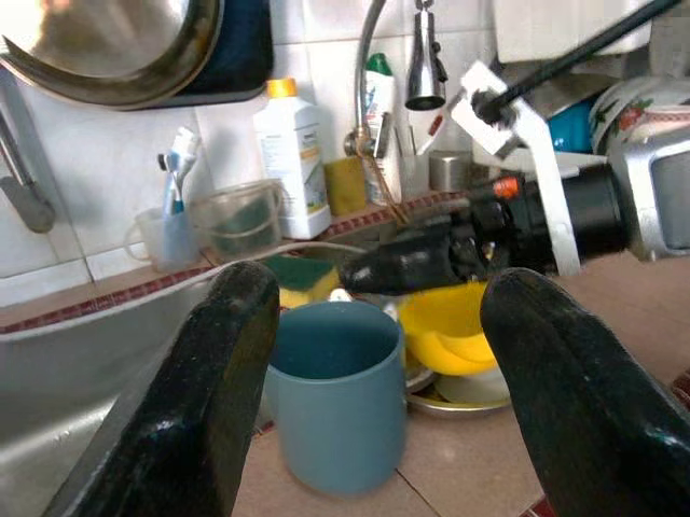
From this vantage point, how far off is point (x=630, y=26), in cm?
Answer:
16.3cm
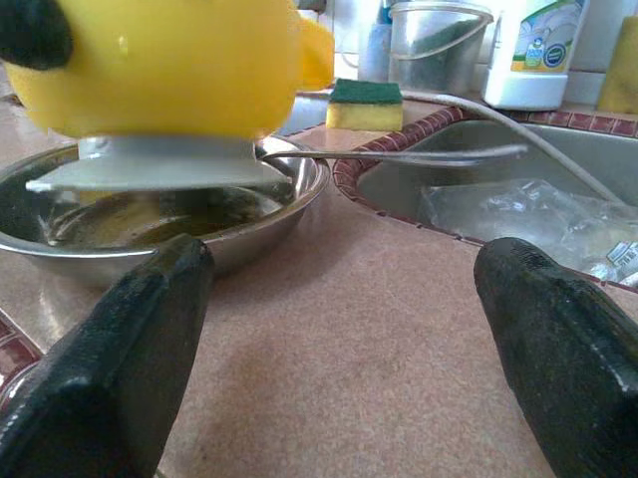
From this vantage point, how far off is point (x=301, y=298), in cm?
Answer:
14.8cm
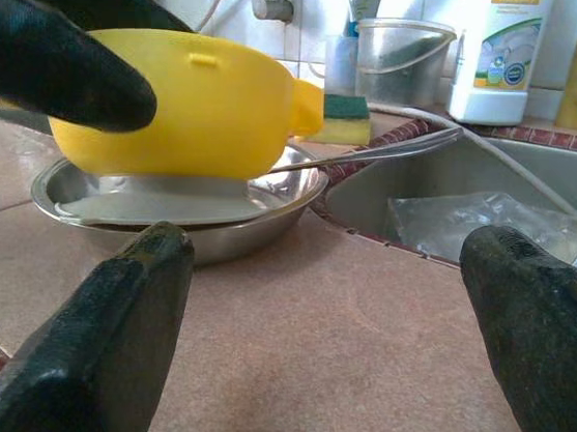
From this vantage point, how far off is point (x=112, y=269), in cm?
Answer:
7.1cm
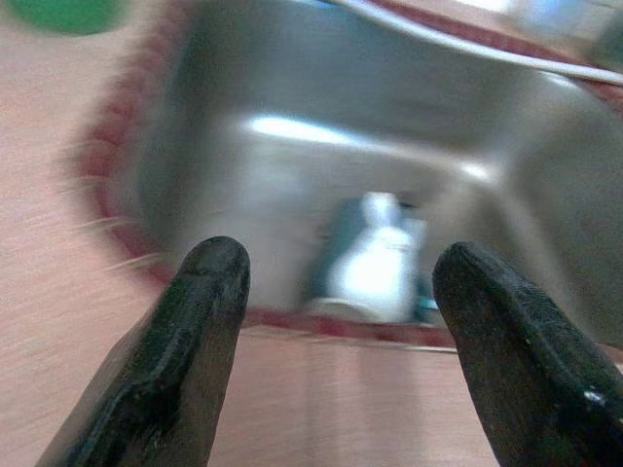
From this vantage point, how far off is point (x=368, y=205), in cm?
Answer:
30.9cm
